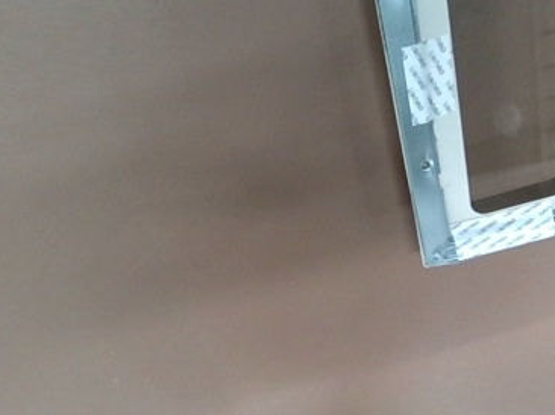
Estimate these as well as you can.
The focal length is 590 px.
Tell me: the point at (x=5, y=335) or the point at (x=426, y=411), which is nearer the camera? point at (x=5, y=335)
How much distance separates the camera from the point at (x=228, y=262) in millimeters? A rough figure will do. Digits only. 451
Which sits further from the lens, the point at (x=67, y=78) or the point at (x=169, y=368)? point at (x=169, y=368)
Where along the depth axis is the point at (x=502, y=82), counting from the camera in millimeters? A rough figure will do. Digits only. 400
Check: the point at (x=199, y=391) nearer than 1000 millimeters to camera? Yes.
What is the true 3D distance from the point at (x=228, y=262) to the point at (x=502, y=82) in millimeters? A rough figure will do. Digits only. 239
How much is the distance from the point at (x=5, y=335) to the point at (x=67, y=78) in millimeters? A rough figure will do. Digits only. 213
